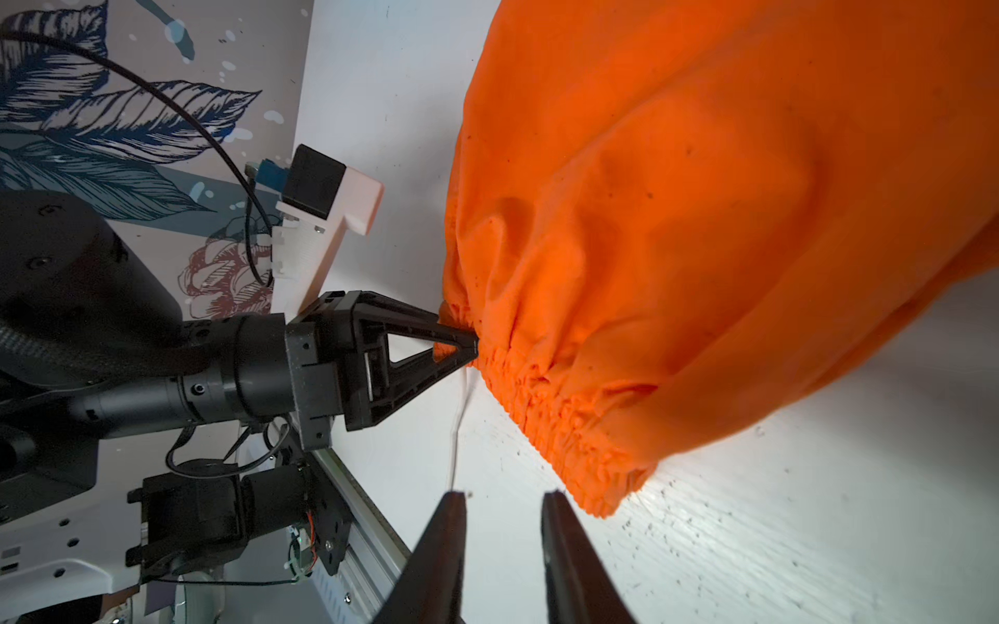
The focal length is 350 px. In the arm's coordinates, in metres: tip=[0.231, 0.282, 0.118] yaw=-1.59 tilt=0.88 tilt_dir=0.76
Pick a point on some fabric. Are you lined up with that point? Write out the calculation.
Fabric: pixel (723, 196)
Where the gripper would land, going straight down: (608, 453)
Gap right in the image ~ 0.045 m
Gap up in the image ~ 0.098 m
Image right, in the arm's axes = (cos(yaw), sin(yaw)) = (cos(-1.59), sin(-1.59)) = (-0.019, -1.000)
Image up, in the arm's axes = (-sin(yaw), cos(yaw)) = (1.000, -0.019)
Move = gap right * image right + gap up * image up = 0.045 * (-0.019, -1.000) + 0.098 * (1.000, -0.019) = (0.097, -0.047) m
Target = tip + move = (0.231, 0.282) + (0.097, -0.047) = (0.328, 0.235) m
Length of the move = sqrt(0.097**2 + (-0.047)**2) = 0.108 m
Lined up (within 0.02 m)? 0.108 >= 0.02, so no
